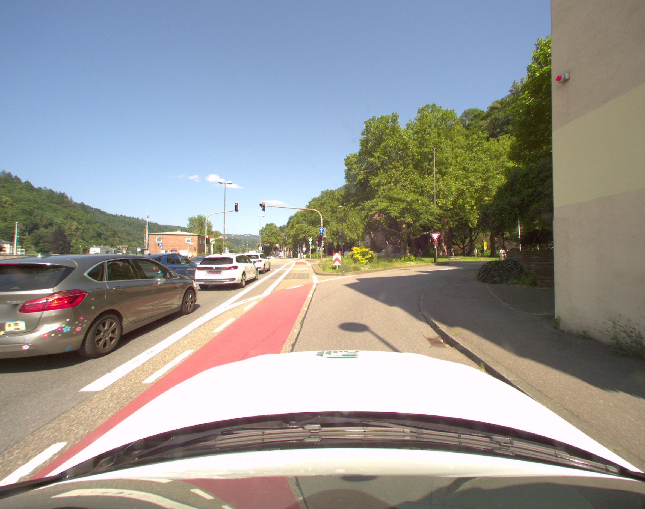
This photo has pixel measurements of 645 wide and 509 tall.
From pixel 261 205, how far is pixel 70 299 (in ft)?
74.9

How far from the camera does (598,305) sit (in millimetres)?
3664

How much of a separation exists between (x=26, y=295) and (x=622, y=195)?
788cm

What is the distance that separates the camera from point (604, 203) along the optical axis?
3.57 m

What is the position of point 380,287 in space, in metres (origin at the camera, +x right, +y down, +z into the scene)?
(2.34, 1.31, 10.48)

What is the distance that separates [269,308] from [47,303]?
4.30m

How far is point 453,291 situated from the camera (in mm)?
8577

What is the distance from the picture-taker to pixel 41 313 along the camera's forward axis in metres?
3.60

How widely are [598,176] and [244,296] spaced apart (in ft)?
30.0

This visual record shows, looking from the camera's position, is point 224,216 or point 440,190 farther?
point 224,216

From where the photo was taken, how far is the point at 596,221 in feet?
12.1

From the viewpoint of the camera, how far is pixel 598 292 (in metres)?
3.65

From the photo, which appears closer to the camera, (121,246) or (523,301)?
(523,301)

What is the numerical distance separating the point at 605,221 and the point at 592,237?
0.95 feet

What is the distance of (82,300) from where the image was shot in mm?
3907

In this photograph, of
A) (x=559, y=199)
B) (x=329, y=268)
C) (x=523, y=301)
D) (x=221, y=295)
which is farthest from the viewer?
(x=329, y=268)

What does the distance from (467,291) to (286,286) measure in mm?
7112

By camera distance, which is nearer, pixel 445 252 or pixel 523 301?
pixel 523 301

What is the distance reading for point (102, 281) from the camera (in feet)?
13.9

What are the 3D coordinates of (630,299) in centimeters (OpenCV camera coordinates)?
(403, 58, 329)

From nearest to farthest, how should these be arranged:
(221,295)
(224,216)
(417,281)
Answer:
1. (221,295)
2. (417,281)
3. (224,216)

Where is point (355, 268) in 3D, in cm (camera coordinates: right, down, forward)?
(222, 93, 1731)

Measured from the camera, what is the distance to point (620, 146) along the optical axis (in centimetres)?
338
